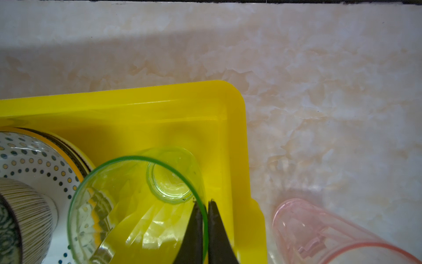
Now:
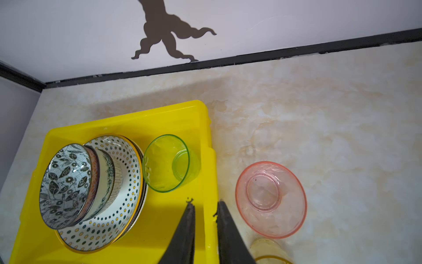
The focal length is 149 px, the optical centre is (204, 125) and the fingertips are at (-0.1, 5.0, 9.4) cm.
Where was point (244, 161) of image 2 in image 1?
[273, 180]
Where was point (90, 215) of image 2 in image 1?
out of view
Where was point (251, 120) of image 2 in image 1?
[290, 113]
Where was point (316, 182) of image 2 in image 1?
[375, 216]
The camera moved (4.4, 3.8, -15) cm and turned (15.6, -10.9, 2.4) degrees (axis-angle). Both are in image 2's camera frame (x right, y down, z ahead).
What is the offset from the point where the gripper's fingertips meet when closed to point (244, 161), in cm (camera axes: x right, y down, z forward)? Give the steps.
In image 1: (273, 180)
Lens distortion: small
Without the rotation = (273, 180) rotated by (-15.6, 10.9, -2.4) degrees = (332, 240)
Disparity in x = 332 - 244 = 88 px
Pixels from centre = 332 - 204 = 128 px
Depth = (focal length · move right - pixels from centre · move ahead) / disparity = (149 · 4.4 - 128 · (-15)) / 88 = (655.6 - (-1920)) / 88 = 2575.6 / 88 = 29.3 cm
Right of the camera ≈ 7.9 cm
Down from the camera ≈ 6.7 cm
From the fingertips = (right, down, depth) - fingertips = (7.9, 6.7, 29.3) - (-0.1, 5.0, 9.4) = (8.0, 1.7, 19.9) cm
Between the fingers? no
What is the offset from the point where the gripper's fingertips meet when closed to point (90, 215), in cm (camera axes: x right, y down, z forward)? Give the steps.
In image 1: out of view, so can't triangulate
Depth by eye ≈ 23.1 cm
Right of the camera ≈ -17.7 cm
Down from the camera ≈ 13.2 cm
From the fingertips = (right, down, depth) - fingertips = (-17.7, 13.2, 23.1) - (-0.1, 5.0, 9.4) = (-17.6, 8.2, 13.7) cm
Between the fingers? no
